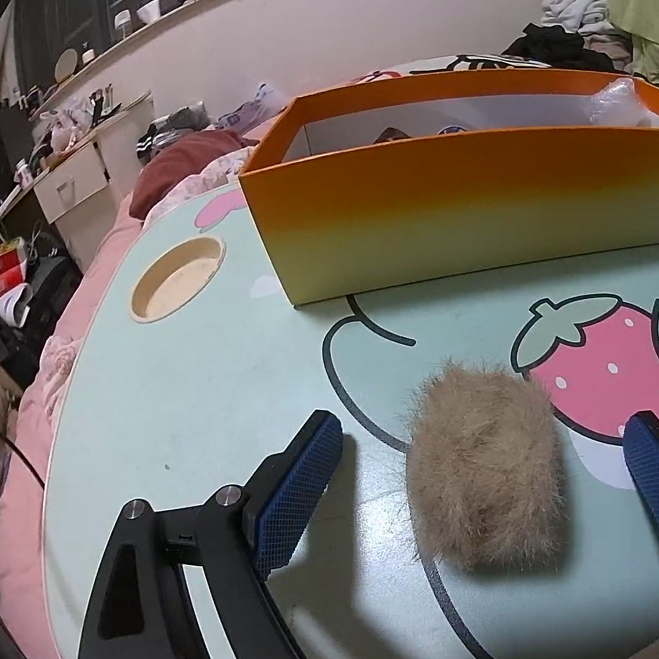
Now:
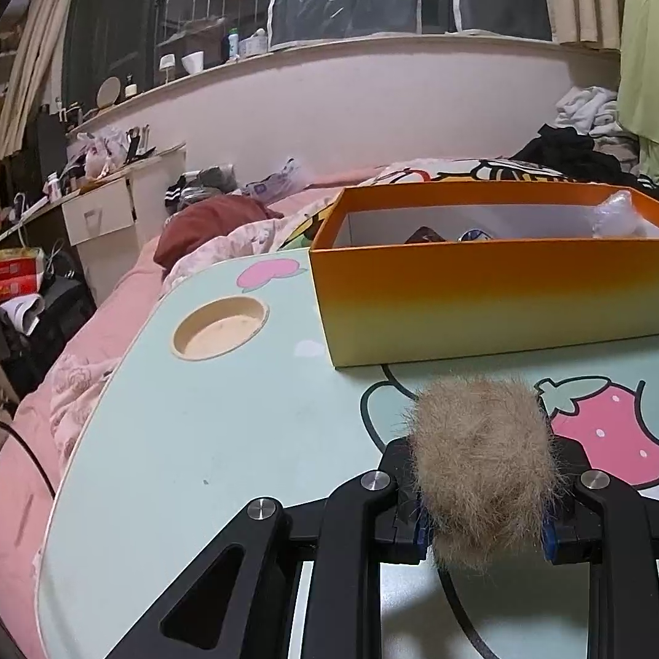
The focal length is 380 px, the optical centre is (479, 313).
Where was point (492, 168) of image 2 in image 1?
[471, 62]
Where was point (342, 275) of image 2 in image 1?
[282, 196]
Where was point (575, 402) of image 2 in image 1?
[581, 328]
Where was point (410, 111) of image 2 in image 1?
[385, 20]
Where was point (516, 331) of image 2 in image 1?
[505, 241]
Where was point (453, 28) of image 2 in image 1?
out of view
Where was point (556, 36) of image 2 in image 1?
out of view
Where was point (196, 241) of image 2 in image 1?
[169, 185]
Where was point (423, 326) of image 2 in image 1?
[389, 245]
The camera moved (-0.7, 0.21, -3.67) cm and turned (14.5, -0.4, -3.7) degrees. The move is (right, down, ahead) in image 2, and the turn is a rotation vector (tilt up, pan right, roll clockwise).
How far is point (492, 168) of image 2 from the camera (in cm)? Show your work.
Same point in image 1: (471, 62)
Lens distortion: too large to triangulate
Estimated depth ≈ 41.0 cm
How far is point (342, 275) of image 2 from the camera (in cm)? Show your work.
Same point in image 1: (282, 196)
Lens distortion: too large to triangulate
Estimated depth ≈ 16.5 cm
